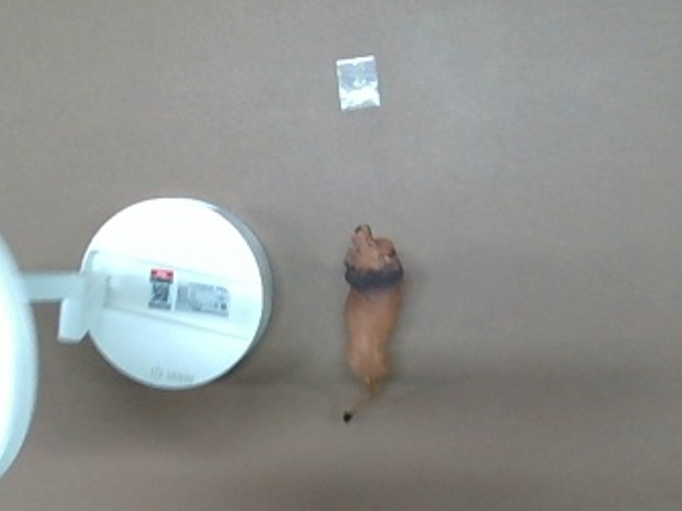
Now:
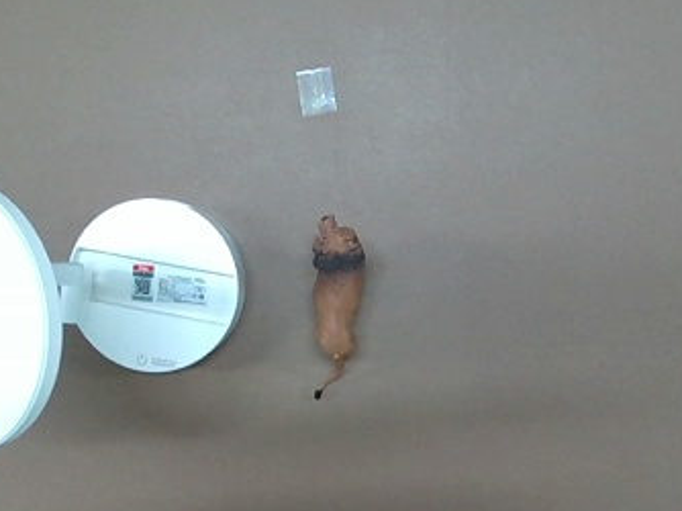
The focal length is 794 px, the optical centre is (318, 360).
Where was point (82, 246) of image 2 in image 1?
[96, 248]
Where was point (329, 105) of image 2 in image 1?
[372, 99]
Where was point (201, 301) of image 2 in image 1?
[222, 312]
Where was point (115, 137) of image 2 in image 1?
[137, 129]
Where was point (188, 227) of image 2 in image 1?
[211, 231]
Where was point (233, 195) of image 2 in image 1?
[263, 195]
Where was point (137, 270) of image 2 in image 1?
[155, 276]
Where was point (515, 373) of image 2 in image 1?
[567, 403]
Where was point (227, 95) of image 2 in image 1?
[259, 85]
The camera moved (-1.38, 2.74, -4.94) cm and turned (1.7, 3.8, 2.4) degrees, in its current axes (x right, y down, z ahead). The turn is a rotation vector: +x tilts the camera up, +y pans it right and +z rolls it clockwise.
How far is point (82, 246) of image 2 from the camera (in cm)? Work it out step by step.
In image 1: (96, 248)
Lens distortion: small
Corrected for the turn = (96, 248) rotated by (-1.7, -3.8, -2.4) degrees = (35, 280)
Shift in x = 35 - 82 = -47 px
Pixels from centre = 35 - 318 = -283 px
Depth = (focal length * move right - pixels from centre * move ahead) / shift = (794 * (-1.38) - (-283) * (-4.94)) / (-47) = (-1095.72 - 1398.02) / (-47) = -2493.74 / (-47) = 53.1 cm
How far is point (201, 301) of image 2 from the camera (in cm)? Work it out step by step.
In image 1: (222, 312)
Lens distortion: small
Corrected for the turn = (222, 312) rotated by (-1.7, -3.8, -2.4) degrees = (167, 340)
Shift in y = 340 - 301 = 39 px
Pixels from centre = 340 - 360 = -20 px
Depth = (focal length * move down - pixels from centre * move ahead) / shift = (794 * 2.74 - (-20) * (-4.94)) / 39 = (2175.56 - 98.8) / 39 = 2076.76 / 39 = 53.3 cm
